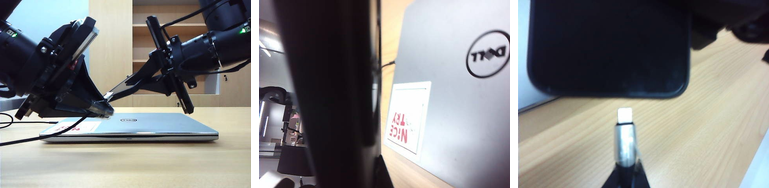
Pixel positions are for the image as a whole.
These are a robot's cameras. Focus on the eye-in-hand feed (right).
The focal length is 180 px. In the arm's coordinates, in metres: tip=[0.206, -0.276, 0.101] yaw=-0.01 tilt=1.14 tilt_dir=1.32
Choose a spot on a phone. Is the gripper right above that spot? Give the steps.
Phone: pixel (608, 47)
Going straight down, the gripper lands at: (593, 181)
Gap right in the picture ≈ -0.028 m (measured in the arm's xy plane; from this camera angle, the point appears right of the landing spot)
Gap up in the picture ≈ 0.046 m
Picture right, in the arm's axes = (cos(yaw), sin(yaw)) = (cos(-0.01), sin(-0.01)) = (1.000, -0.010)
Picture up, in the arm's axes = (-sin(yaw), cos(yaw)) = (0.010, 1.000)
Move = gap right * picture right + gap up * picture up = -0.028 * (1.000, -0.010) + 0.046 * (0.010, 1.000) = (-0.028, 0.046) m
Goal = tip + move = (0.206, -0.276) + (-0.028, 0.046) = (0.178, -0.230) m
Distance to move = sqrt((-0.028)^2 + 0.046^2) = 0.054 m
Lined up (within 0.02 m)? 0.054 >= 0.02, so no
